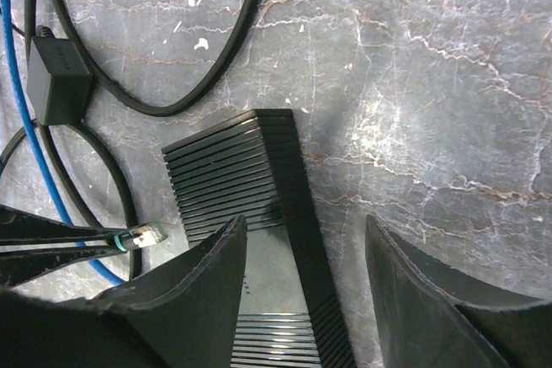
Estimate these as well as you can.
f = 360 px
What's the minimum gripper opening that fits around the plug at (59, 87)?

4.5 centimeters.

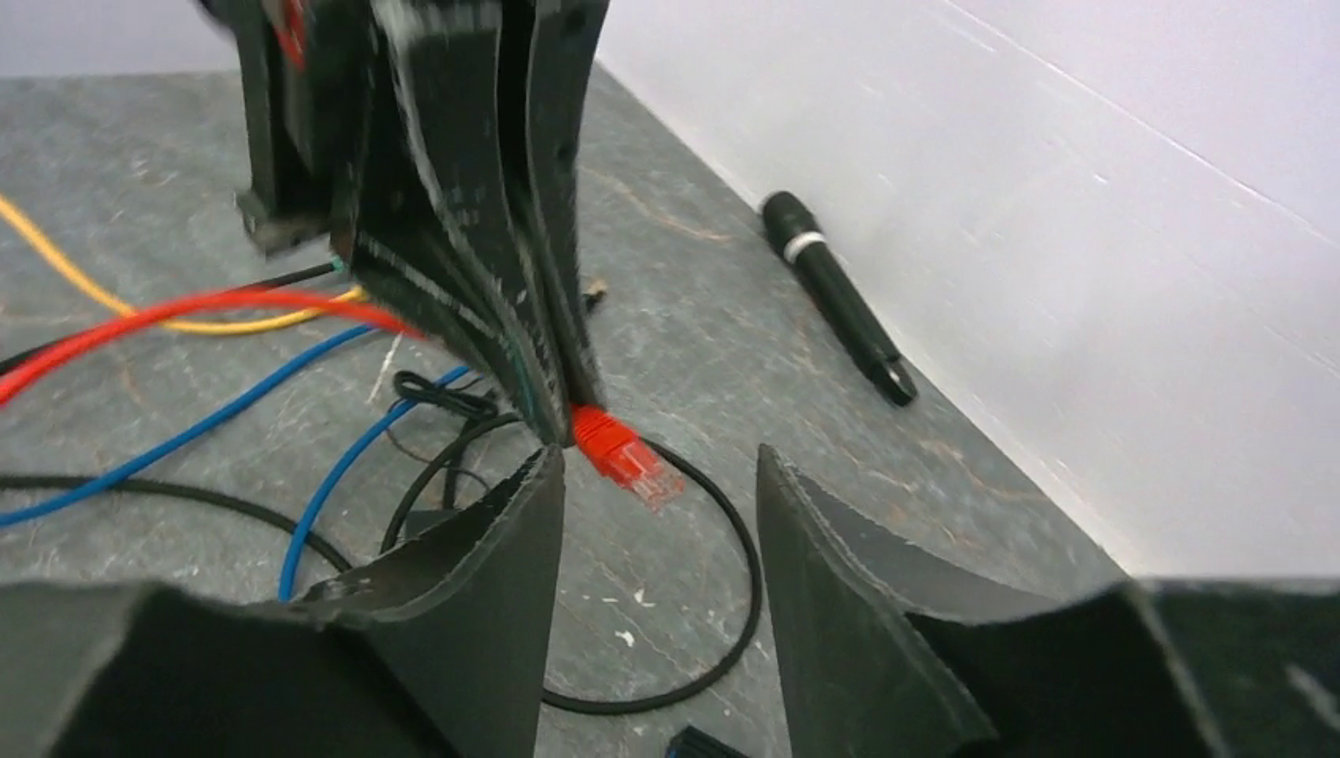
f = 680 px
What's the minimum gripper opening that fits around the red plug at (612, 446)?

1.4 centimeters.

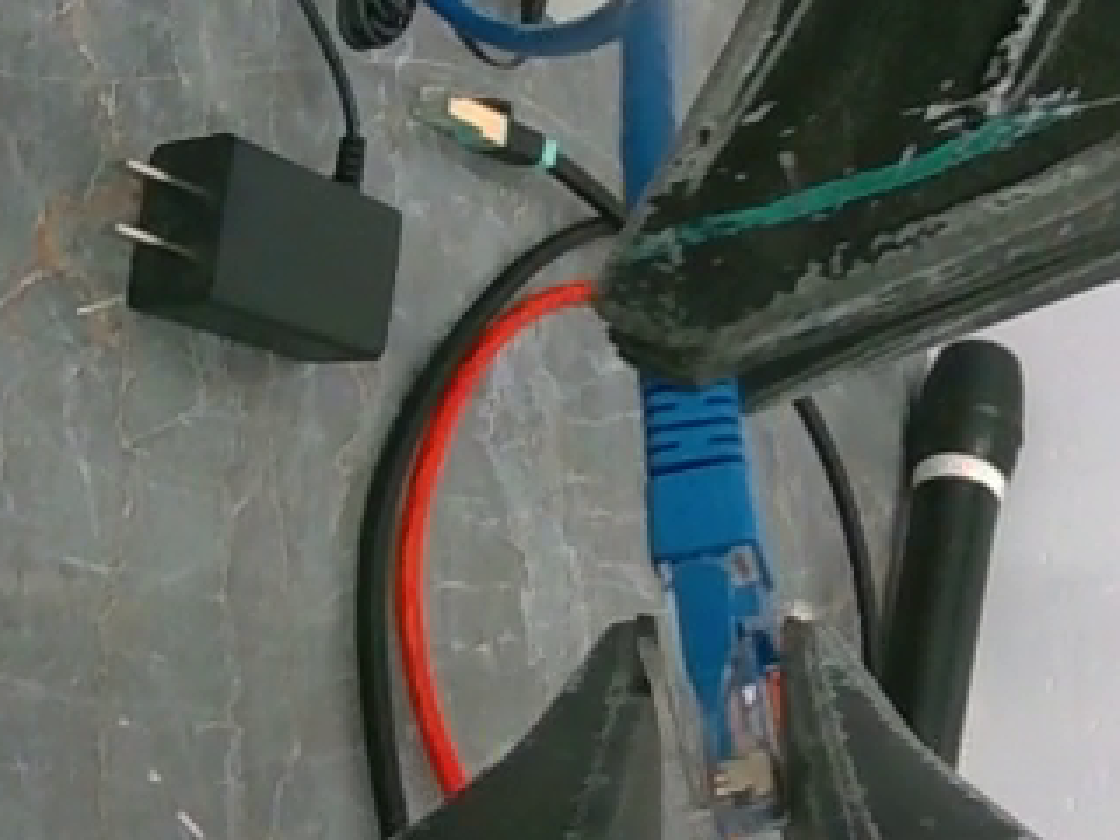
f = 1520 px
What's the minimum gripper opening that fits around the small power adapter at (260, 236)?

3.8 centimeters.

